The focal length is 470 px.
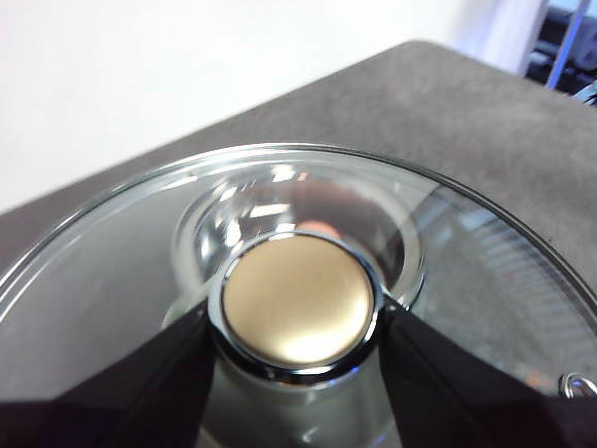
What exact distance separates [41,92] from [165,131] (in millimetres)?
202

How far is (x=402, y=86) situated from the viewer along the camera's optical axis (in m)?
0.911

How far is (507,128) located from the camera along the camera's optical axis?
80.4cm

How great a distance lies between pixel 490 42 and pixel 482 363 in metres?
1.440

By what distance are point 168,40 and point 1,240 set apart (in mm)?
364

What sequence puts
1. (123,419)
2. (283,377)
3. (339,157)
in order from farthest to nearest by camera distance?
(339,157)
(283,377)
(123,419)

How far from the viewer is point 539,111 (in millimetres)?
843

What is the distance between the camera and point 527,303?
18.7 cm

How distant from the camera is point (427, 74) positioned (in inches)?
37.16

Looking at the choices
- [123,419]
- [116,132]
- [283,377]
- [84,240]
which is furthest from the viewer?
[116,132]

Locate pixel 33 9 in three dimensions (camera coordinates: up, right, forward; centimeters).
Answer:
(25.4, -31.4, 54.8)

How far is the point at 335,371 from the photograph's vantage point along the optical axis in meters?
0.100

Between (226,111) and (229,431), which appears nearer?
(229,431)

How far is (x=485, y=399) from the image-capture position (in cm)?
7.7

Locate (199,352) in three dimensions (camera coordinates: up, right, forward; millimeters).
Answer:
(-30, -23, 108)

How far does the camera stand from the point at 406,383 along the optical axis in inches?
4.04

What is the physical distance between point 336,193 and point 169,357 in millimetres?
131

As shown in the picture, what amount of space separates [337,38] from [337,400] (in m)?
0.903

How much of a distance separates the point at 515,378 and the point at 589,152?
0.808m

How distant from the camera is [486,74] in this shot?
3.092 feet

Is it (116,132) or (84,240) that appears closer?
(84,240)

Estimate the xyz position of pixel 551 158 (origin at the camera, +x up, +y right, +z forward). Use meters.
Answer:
(0.104, 0.401, 0.746)
